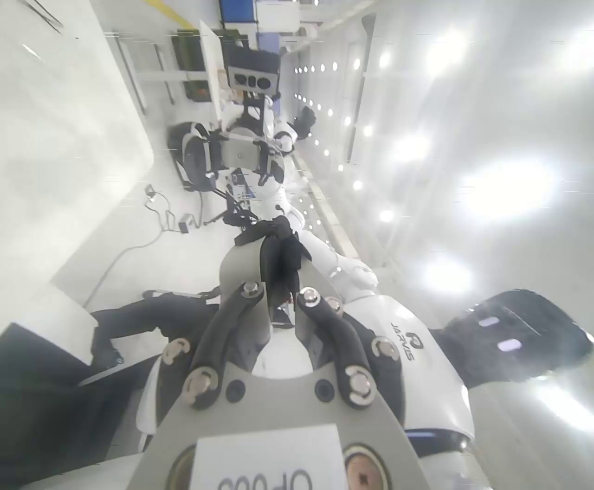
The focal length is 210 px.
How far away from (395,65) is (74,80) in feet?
17.903

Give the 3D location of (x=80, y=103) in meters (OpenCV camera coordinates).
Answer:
(-0.339, -0.232, 0.342)

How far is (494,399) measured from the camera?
3008mm

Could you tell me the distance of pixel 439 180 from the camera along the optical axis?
12.092 ft

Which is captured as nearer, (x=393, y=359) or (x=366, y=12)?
(x=393, y=359)

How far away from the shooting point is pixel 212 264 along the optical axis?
10.137 ft

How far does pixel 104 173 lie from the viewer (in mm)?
379

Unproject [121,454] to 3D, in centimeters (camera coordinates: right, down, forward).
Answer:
(-41.5, 53.4, 52.2)

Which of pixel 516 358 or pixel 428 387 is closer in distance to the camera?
pixel 428 387

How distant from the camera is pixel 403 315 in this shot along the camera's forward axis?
1.529 ft

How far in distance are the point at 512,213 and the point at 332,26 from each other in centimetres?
580.5

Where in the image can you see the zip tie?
[278,250]

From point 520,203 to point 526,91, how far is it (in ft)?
4.508

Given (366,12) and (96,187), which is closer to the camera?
(96,187)

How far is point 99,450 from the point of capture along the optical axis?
526 millimetres

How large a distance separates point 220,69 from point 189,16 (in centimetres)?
210.4

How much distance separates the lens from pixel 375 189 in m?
5.036

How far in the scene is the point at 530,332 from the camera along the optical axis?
393 mm
